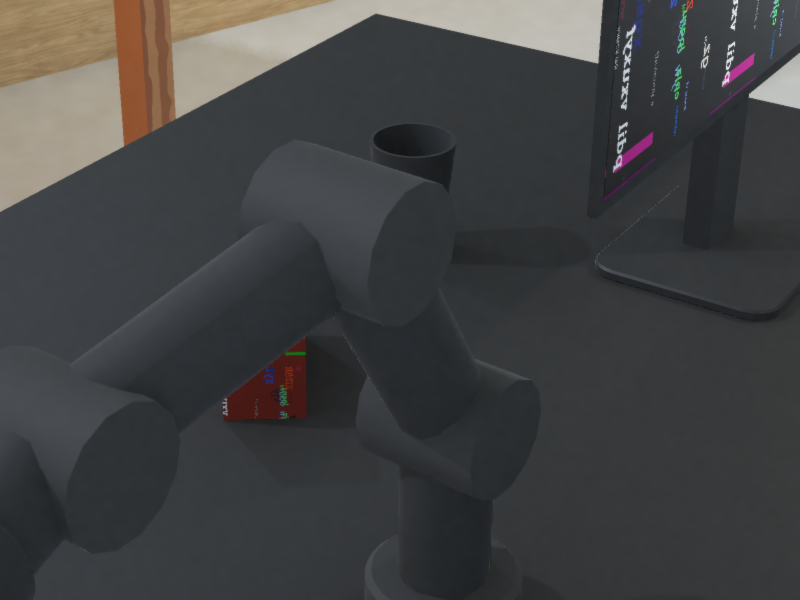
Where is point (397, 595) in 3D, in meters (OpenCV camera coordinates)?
(-0.002, 0.181, 1.040)

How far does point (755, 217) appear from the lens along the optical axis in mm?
1560

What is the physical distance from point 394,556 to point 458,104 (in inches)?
32.53

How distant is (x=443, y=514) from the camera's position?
100.8 cm

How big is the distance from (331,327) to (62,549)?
0.343m

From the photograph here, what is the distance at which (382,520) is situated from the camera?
1.165 meters

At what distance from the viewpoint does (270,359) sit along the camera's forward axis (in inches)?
32.59

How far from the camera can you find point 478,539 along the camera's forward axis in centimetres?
102.6

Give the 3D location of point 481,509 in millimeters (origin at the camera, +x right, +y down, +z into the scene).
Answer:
(49, 125, 1017)

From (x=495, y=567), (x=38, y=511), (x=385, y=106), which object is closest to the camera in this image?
(x=38, y=511)

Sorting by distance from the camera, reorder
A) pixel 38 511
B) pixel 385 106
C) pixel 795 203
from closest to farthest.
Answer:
pixel 38 511, pixel 795 203, pixel 385 106

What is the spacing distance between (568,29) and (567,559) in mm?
3498

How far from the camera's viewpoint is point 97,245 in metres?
1.515

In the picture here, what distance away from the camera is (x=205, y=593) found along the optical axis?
3.590 feet

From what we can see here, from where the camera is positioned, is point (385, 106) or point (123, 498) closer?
point (123, 498)

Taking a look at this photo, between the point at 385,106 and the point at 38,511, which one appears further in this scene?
the point at 385,106

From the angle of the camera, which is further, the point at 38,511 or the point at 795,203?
the point at 795,203

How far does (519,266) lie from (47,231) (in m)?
0.427

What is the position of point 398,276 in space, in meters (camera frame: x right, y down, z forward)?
(-0.001, -0.012, 0.834)

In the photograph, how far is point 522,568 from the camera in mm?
1121

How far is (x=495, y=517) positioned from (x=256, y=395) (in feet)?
0.689

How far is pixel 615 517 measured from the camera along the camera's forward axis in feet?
3.844
